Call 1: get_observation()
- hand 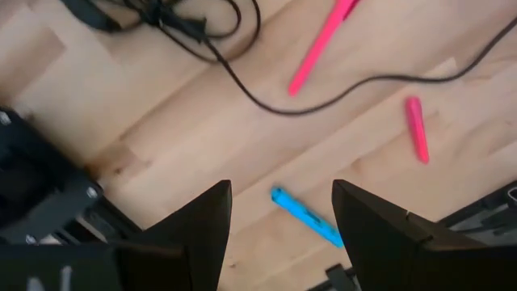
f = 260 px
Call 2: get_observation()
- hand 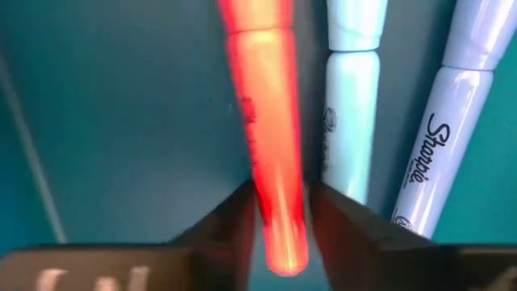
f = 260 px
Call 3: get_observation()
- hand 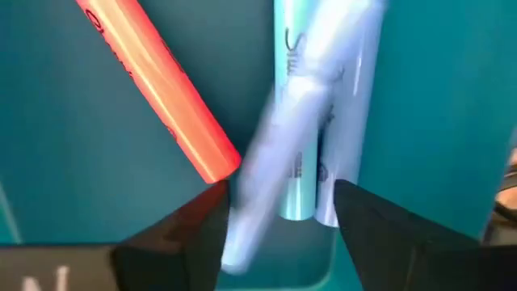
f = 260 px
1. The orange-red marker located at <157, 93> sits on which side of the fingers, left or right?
left
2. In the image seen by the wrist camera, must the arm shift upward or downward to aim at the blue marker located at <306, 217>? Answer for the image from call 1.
down
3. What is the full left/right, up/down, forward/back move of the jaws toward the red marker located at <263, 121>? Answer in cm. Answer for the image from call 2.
0.9 left, 3.5 up and 1.7 back
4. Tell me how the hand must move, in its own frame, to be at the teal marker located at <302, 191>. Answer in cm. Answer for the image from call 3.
0.7 right, 0.0 up and 0.1 forward
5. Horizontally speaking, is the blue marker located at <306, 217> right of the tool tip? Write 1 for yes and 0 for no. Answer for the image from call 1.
1
